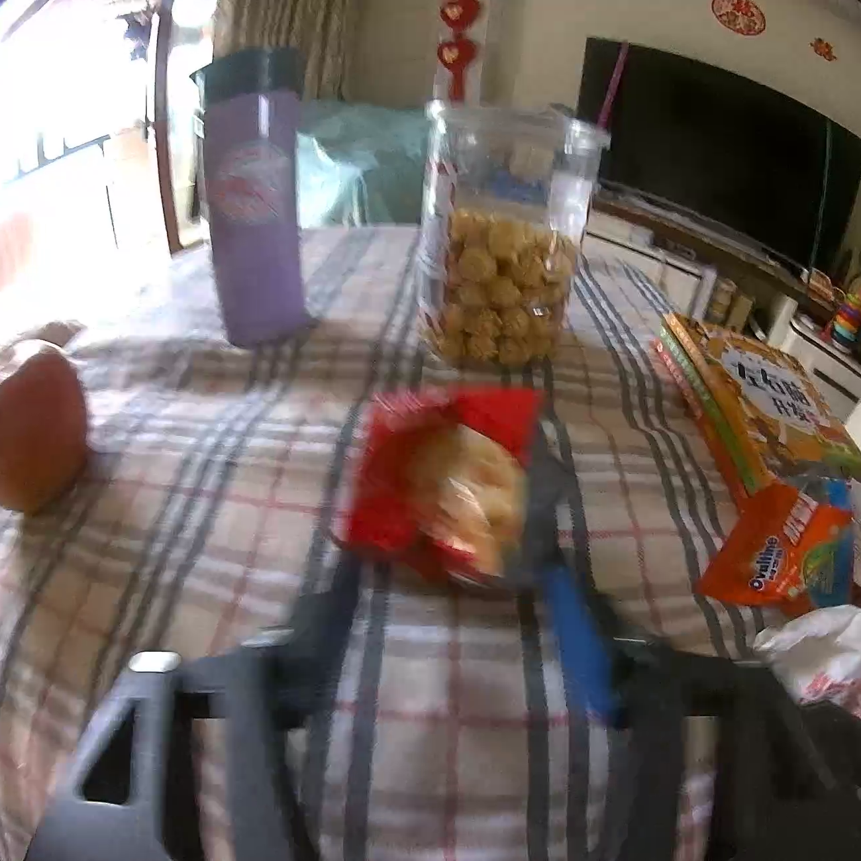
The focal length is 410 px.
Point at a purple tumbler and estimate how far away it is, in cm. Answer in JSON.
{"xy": [243, 193], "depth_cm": 14.8}
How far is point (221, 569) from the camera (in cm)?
10.7
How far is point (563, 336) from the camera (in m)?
0.227
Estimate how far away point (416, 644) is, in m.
0.100
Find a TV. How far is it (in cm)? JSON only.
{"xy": [740, 181], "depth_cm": 96.3}
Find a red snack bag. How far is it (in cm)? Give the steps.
Location: (438, 503)
Edges: (360, 467), (523, 489)
Size in pixels = √((523 − 360)² + (489 − 467)²) = 164 px
Actual size ≈ 3.9 cm
Depth = focal length × actual size ÷ size in pixels = 410 × 3.9 ÷ 164 = 9.8 cm
